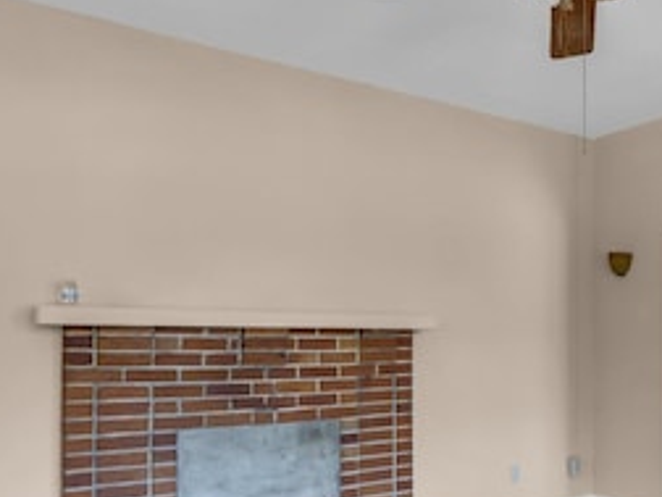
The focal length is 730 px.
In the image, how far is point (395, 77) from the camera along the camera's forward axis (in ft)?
13.0

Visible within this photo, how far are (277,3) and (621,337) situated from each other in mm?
2775

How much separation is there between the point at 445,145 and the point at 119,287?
6.27 feet

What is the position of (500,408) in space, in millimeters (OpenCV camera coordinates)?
(1033, 973, 4260)

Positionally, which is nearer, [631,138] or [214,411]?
[214,411]

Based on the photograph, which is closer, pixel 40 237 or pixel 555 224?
pixel 40 237

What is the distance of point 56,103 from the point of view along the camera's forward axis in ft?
11.4

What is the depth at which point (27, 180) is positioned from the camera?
339 cm

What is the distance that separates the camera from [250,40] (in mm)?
3673

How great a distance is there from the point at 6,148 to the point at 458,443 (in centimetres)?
257

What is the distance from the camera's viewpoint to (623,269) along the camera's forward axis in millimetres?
4325

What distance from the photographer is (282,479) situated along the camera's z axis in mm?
3563

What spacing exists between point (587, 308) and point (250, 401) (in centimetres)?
234

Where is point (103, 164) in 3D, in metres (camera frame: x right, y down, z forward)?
(-0.90, -0.33, 3.52)

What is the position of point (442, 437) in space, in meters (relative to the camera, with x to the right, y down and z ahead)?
(0.65, 1.08, 4.07)

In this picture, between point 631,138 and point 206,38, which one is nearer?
point 206,38

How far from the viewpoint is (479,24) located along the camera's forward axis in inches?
127

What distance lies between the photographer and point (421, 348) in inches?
161

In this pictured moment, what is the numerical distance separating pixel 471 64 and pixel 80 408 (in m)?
2.36

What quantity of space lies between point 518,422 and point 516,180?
1.51 m

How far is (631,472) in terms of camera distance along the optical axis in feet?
13.7
